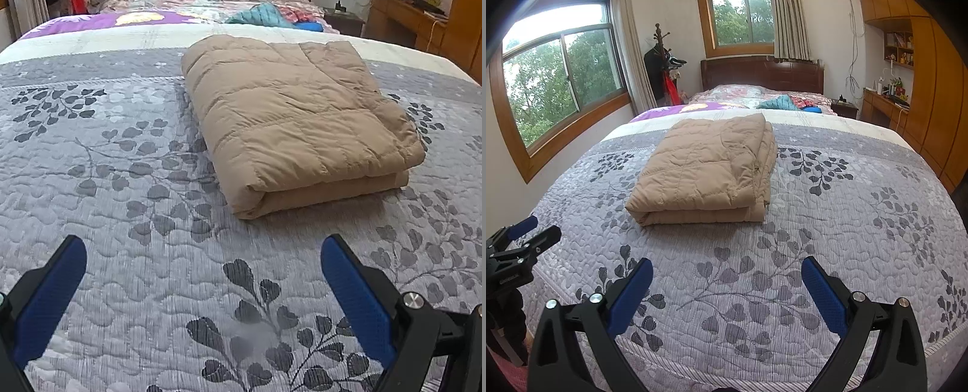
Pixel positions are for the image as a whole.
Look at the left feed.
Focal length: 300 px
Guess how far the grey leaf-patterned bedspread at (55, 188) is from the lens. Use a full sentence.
The z-distance from the camera to the grey leaf-patterned bedspread at (55, 188) is 10.7 inches.
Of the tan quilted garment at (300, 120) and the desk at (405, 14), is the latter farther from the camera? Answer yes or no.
Yes
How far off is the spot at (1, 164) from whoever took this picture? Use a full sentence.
The distance from the camera to the spot at (1, 164) comes out to 11.1 inches.
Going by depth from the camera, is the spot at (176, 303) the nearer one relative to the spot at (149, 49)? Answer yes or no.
Yes
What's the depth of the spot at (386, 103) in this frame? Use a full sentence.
From the look of it, the spot at (386, 103) is 11.8 inches from the camera.
